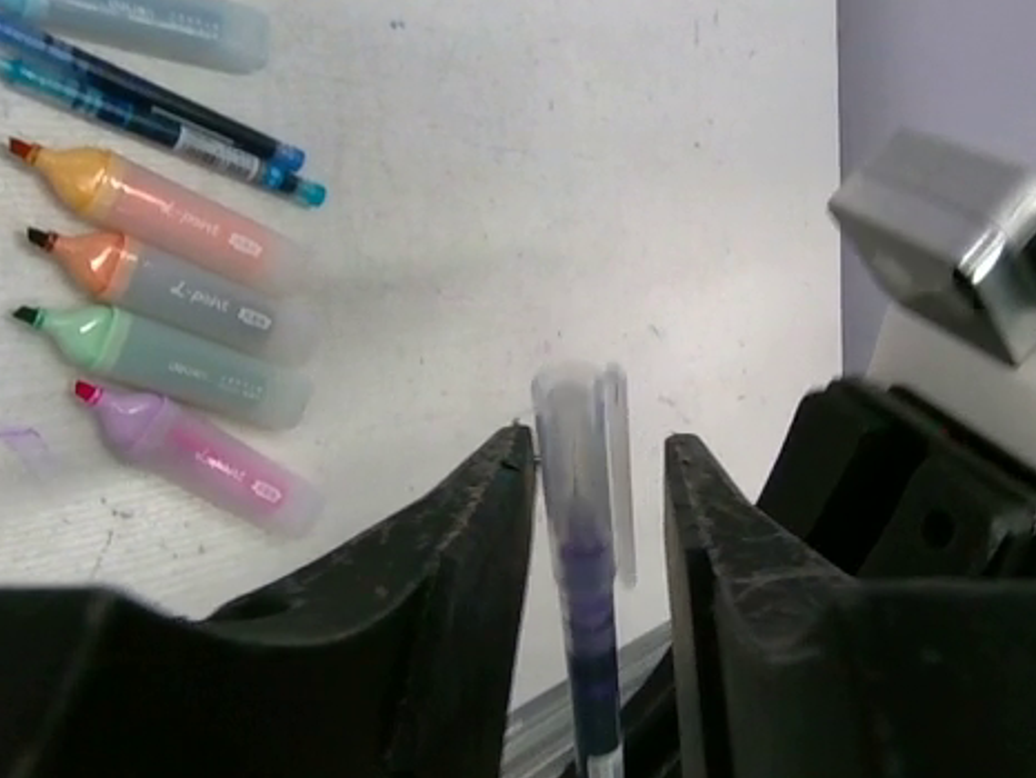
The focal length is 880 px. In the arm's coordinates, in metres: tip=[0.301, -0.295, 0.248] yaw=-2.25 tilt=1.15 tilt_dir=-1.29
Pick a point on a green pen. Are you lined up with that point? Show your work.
Green pen: pixel (134, 350)
Going straight down, the gripper lands at: (85, 388)
Error right in the picture: about 0.013 m
Error up in the picture: about 0.013 m
Picture right, in the arm's axes = (cos(yaw), sin(yaw)) = (cos(-2.25), sin(-2.25)) = (-0.628, -0.778)
Picture up, in the arm's axes = (-sin(yaw), cos(yaw)) = (0.778, -0.628)
Move = error right * picture right + error up * picture up = 0.013 * (-0.628, -0.778) + 0.013 * (0.778, -0.628) = (0.002, -0.018) m
Target = tip + move = (0.301, -0.295) + (0.002, -0.018) = (0.303, -0.313) m
Distance to move = sqrt(0.002^2 + (-0.018)^2) = 0.018 m
Lined up (within 0.02 m)? 0.018 < 0.02, so yes
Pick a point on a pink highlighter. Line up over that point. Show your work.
Pink highlighter: pixel (147, 432)
Going straight down, the gripper lands at: (85, 388)
Error right in the picture: about 0.018 m
Error up in the picture: about -0.015 m
Picture right, in the arm's axes = (cos(yaw), sin(yaw)) = (cos(-2.25), sin(-2.25)) = (-0.628, -0.778)
Picture up, in the arm's axes = (-sin(yaw), cos(yaw)) = (0.778, -0.628)
Move = error right * picture right + error up * picture up = 0.018 * (-0.628, -0.778) + (-0.015) * (0.778, -0.628) = (-0.023, -0.005) m
Target = tip + move = (0.301, -0.295) + (-0.023, -0.005) = (0.278, -0.300) m
Distance to move = sqrt((-0.023)^2 + (-0.005)^2) = 0.024 m
Lined up to begin with (within 0.02 m)? 0.024 >= 0.02, so no
